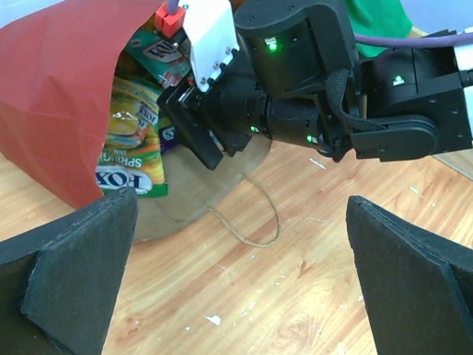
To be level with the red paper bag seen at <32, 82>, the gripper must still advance 15.4 cm.
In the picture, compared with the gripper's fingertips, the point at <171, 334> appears lower.
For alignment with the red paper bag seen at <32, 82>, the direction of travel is left.
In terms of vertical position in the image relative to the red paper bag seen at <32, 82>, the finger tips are further down.
